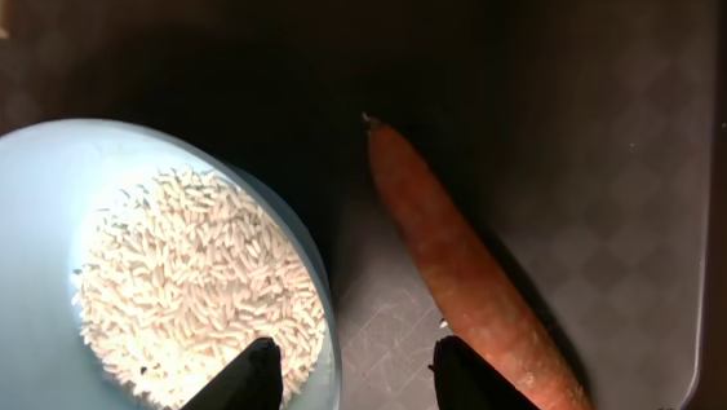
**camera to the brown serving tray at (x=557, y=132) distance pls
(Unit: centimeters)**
~13 cm

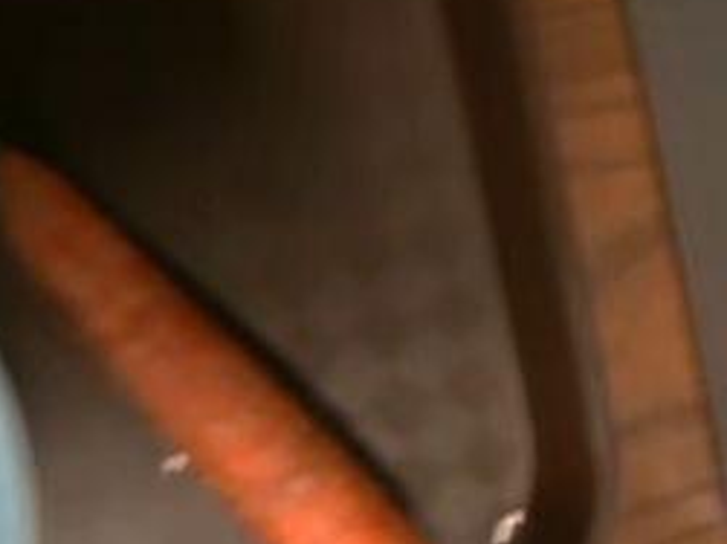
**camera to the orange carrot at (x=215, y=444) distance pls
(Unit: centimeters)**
~17 cm

